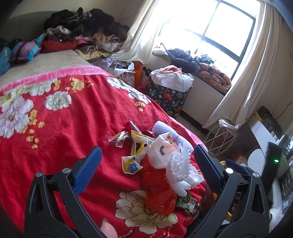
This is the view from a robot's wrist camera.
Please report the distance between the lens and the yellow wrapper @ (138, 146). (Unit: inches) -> 10.1 in.
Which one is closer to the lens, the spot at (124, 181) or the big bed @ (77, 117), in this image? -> The spot at (124, 181).
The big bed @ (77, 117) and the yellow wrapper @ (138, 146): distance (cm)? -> 19.4 cm.
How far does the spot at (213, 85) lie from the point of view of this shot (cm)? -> 128.4 cm.
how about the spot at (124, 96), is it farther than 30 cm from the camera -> Yes.
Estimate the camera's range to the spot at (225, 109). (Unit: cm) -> 114.0 cm.
